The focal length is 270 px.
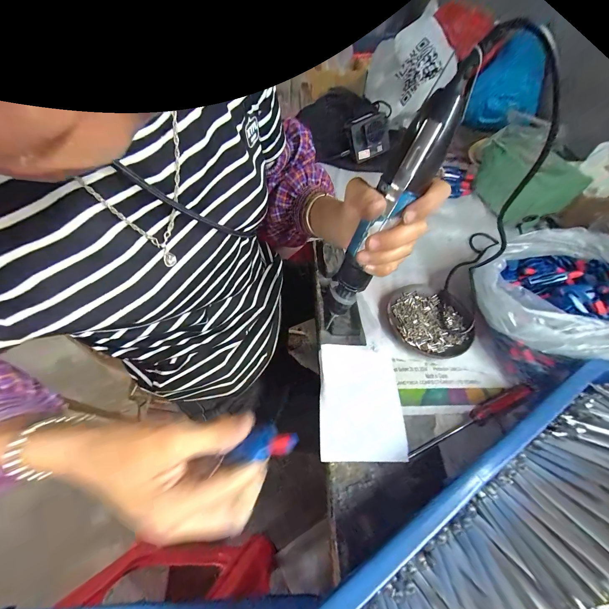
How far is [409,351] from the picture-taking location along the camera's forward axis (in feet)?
1.175

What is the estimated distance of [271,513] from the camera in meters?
0.744

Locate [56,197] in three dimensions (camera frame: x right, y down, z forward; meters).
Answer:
(-0.152, -0.066, 0.166)

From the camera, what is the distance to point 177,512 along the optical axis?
6.61 inches

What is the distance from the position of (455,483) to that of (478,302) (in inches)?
8.81

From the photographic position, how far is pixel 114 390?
567 mm

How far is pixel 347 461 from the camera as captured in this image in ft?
0.957

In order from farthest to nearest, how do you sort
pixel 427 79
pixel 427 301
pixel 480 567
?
pixel 427 79
pixel 427 301
pixel 480 567

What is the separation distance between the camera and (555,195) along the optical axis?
1.442 ft

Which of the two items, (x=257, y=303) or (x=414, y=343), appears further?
(x=257, y=303)

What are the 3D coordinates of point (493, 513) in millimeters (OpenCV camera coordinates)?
(163, 180, 232)

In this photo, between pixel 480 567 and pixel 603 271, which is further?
pixel 603 271

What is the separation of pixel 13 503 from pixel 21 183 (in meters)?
1.138

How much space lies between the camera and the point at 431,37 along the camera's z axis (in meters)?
0.648

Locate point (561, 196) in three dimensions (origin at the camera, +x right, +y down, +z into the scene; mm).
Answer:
(411, -172, 431)

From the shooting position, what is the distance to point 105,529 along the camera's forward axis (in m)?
0.688

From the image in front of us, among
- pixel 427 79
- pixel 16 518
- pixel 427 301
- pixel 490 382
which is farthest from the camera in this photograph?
pixel 16 518

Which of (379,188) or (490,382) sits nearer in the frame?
(379,188)

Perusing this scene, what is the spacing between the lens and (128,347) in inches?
12.87

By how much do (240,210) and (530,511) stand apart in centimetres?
37.9

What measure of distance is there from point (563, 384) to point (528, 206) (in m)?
0.341

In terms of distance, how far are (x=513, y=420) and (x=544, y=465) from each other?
0.209ft

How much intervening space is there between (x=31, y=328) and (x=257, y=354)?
271 mm
